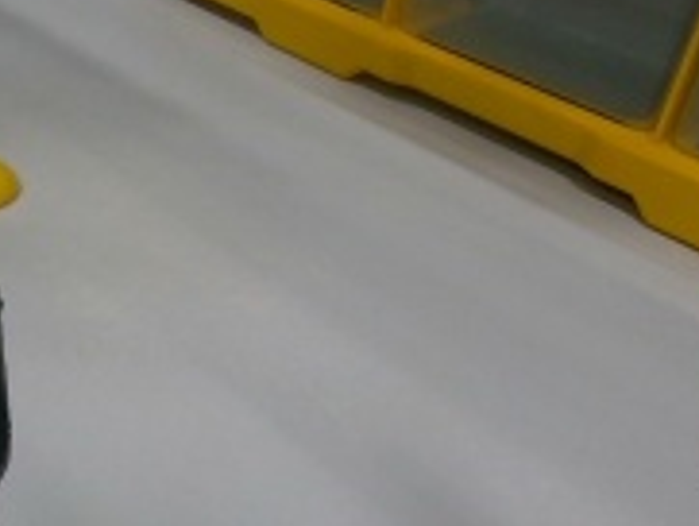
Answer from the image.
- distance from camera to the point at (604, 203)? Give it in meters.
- Somewhere near 0.32 meters.
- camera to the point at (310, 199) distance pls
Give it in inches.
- 11 inches.
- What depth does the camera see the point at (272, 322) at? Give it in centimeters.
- Around 23 centimeters.
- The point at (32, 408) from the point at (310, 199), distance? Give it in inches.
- It's about 5 inches.
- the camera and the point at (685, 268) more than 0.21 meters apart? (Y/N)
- Y
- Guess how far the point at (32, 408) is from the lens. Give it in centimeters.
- Approximately 20 centimeters.
